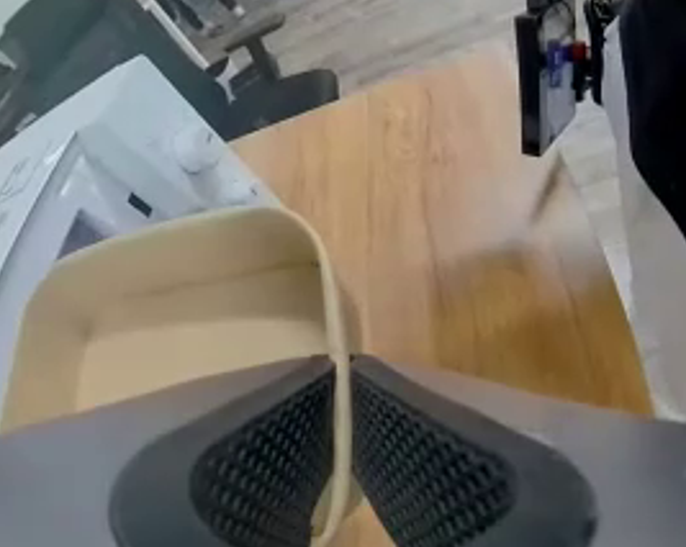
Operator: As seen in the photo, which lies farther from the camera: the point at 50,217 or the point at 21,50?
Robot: the point at 21,50
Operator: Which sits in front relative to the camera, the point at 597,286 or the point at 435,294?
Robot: the point at 597,286
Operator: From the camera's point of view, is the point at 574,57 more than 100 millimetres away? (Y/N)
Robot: Y
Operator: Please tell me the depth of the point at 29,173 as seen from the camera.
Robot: 229 millimetres
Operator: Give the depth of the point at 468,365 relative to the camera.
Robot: 307 millimetres
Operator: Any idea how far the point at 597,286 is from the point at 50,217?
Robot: 393 millimetres
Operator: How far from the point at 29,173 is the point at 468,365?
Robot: 361 millimetres
